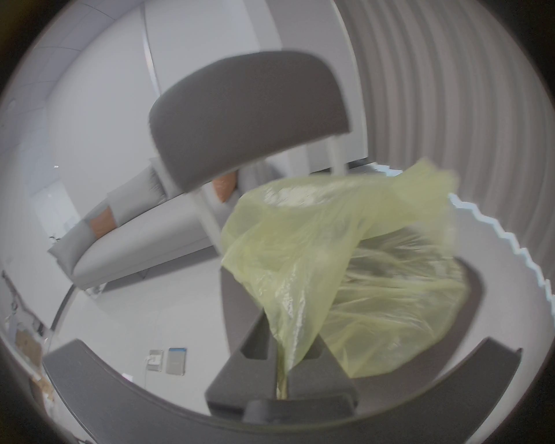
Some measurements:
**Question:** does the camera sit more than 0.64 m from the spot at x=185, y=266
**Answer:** yes

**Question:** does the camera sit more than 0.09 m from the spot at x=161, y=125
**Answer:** yes

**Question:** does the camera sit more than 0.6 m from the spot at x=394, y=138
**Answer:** yes

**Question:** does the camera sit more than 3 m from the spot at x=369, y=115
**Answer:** no

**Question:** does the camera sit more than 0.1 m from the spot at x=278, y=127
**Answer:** yes

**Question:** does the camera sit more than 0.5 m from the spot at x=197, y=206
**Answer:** no

